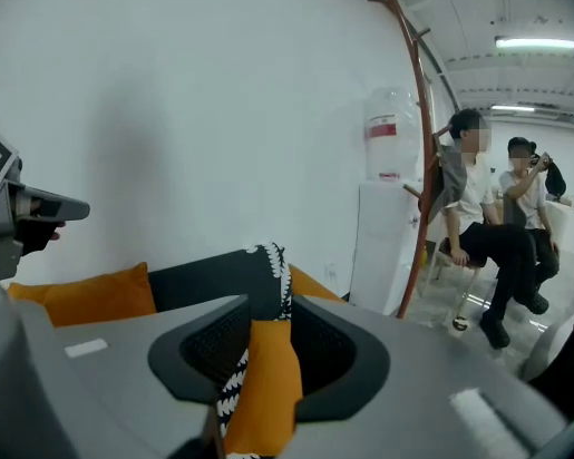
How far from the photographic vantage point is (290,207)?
0.67m

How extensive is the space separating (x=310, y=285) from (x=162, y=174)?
1.940 ft

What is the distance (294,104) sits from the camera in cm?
55.1

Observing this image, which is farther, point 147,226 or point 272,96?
point 272,96

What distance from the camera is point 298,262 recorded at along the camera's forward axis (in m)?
0.78

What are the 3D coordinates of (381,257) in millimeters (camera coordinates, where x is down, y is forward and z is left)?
(161, 864, -517)

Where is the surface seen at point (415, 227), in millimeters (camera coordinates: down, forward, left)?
(3, 765, -662)

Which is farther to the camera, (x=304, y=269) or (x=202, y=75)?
(x=304, y=269)

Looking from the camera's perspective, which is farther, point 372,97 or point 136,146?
point 372,97

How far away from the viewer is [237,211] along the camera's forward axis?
1.829ft

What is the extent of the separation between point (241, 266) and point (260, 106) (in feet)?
1.83

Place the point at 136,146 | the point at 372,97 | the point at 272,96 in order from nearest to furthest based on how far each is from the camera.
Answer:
the point at 136,146, the point at 272,96, the point at 372,97

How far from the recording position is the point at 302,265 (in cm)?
79.7

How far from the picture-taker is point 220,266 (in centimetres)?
52.1

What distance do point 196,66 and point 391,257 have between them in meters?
1.15

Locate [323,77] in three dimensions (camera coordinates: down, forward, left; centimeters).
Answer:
(-67.5, 57.9, -17.8)

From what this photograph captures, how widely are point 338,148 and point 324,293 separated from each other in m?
0.63

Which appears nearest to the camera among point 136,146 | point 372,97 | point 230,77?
point 136,146

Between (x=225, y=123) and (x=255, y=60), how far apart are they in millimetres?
275

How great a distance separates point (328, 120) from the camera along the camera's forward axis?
65.4 centimetres

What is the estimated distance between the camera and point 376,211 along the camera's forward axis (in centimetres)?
83.4

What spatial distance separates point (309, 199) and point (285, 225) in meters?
0.15

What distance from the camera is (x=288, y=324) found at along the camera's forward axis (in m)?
0.46
